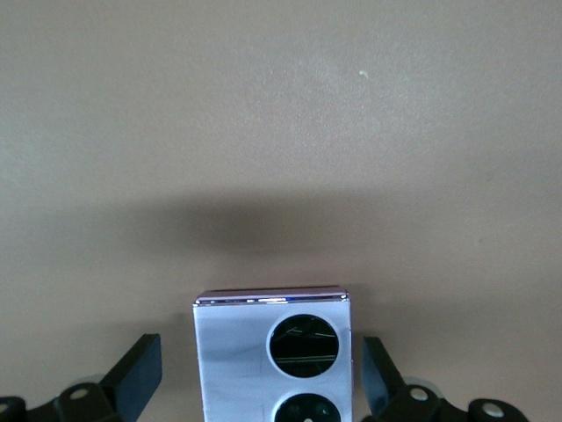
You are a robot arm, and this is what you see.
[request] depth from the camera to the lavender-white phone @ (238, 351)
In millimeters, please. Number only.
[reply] 160
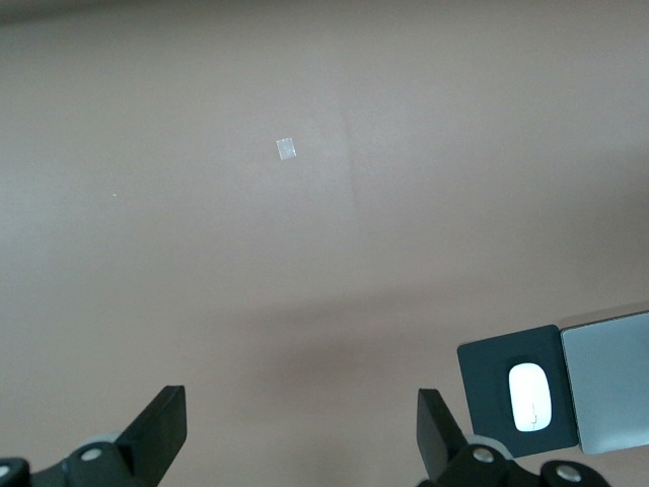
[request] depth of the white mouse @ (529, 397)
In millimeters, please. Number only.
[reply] 616
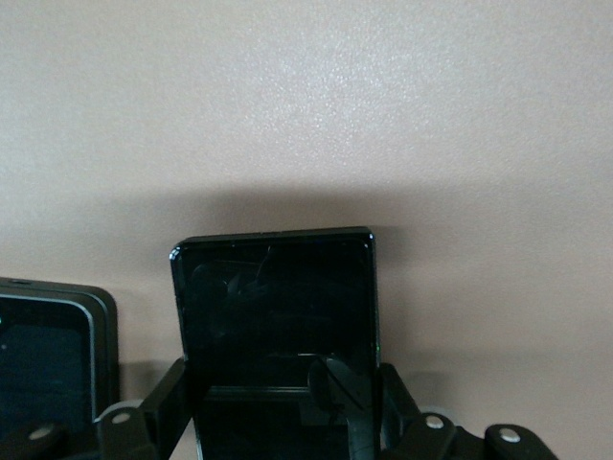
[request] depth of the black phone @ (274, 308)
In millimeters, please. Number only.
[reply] 129
